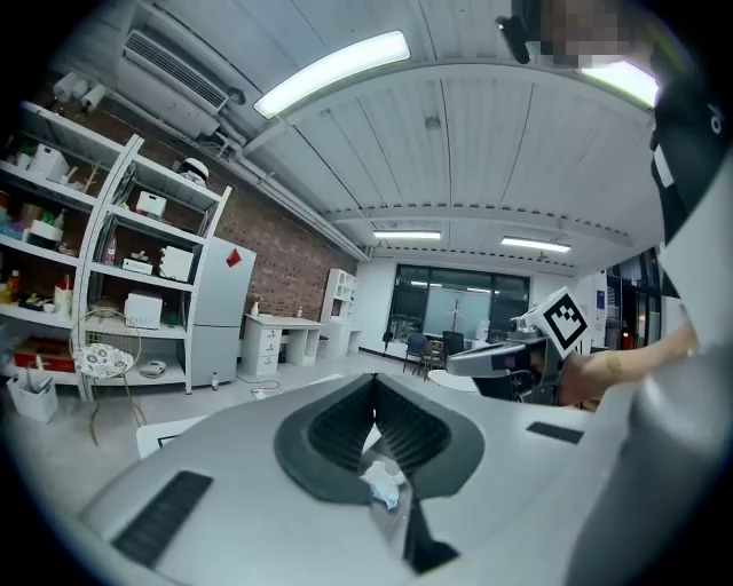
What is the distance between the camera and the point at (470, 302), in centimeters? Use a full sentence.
From the viewpoint of this photo, the point at (470, 302) is 400 centimeters away.
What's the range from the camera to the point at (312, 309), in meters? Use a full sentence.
The point at (312, 309) has a depth from the camera of 3.49 meters.
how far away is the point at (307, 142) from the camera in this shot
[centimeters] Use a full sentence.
Seen from the camera, the point at (307, 142) lies at a depth of 161 centimeters.
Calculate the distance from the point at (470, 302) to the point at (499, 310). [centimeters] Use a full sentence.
The point at (470, 302) and the point at (499, 310) sit about 78 centimeters from each other.
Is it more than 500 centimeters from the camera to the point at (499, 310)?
no
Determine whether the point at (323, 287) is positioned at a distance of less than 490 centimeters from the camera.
yes
